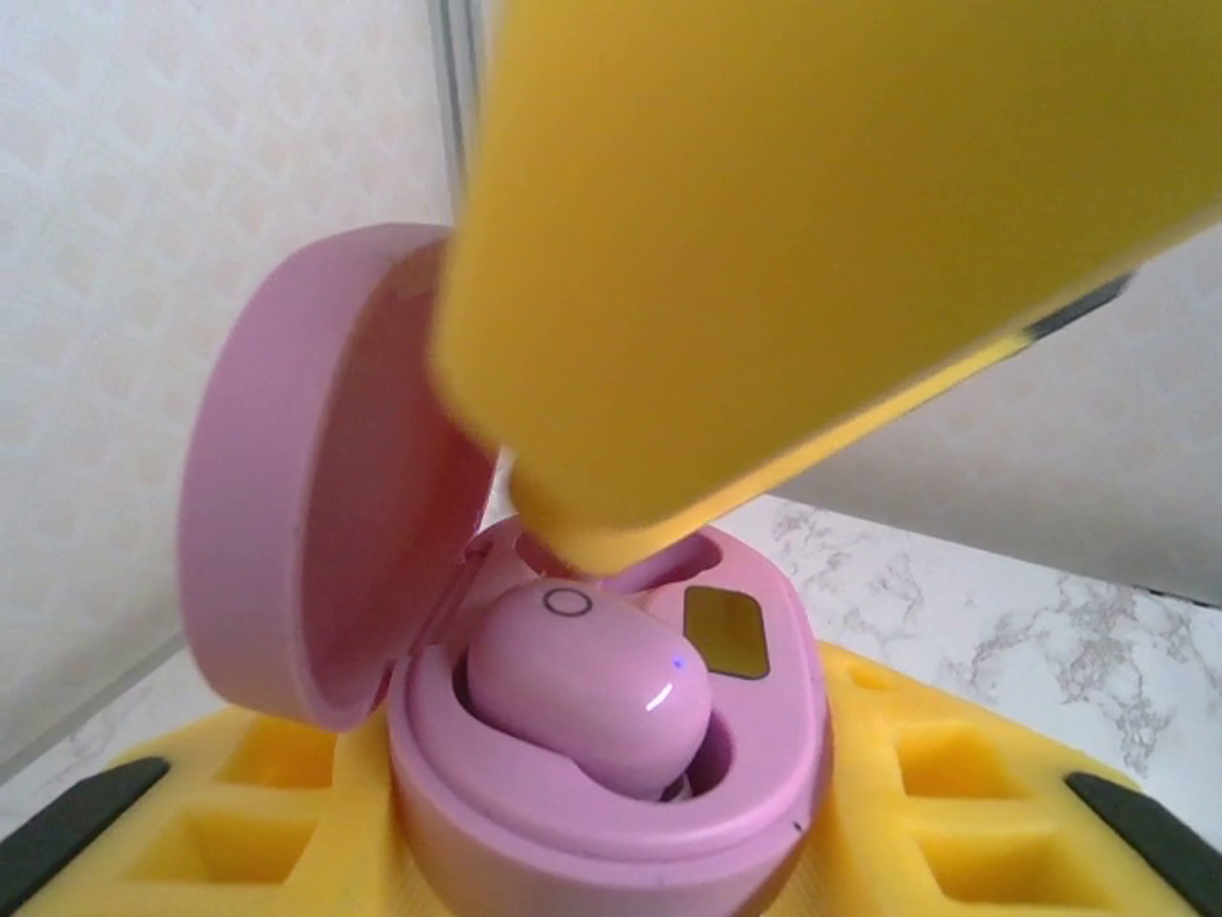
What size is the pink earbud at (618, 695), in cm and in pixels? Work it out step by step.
Actual size ~ 2.0 cm
Edges: (481, 621), (701, 740)
Size in the image = sqrt((701 - 481)**2 + (740 - 621)**2) = 250 px
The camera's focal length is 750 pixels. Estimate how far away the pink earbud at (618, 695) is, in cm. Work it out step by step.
Depth = focal length * actual size / size in the image = 750 * 2.0 / 250 = 6.0 cm
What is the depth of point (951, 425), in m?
0.65
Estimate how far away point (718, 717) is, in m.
0.06
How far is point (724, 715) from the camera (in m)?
0.06
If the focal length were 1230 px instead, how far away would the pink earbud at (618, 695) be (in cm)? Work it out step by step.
Depth = focal length * actual size / size in the image = 1230 * 2.0 / 250 = 9.8 cm
